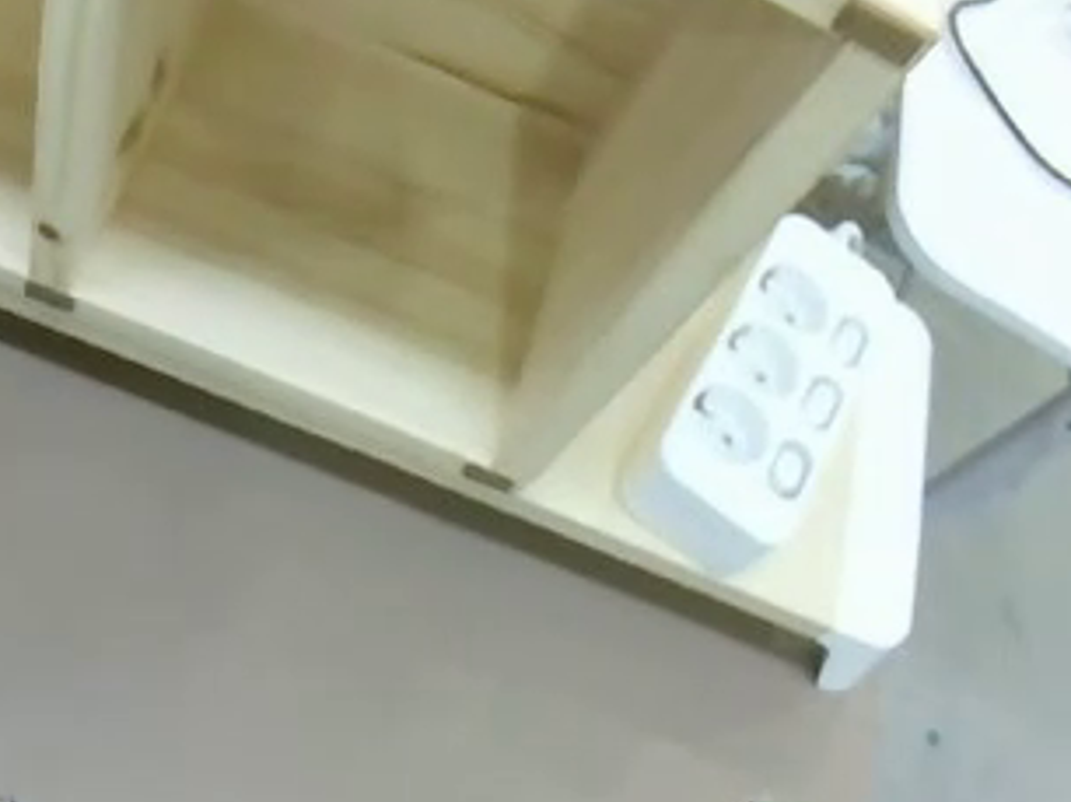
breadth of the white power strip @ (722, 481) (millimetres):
70
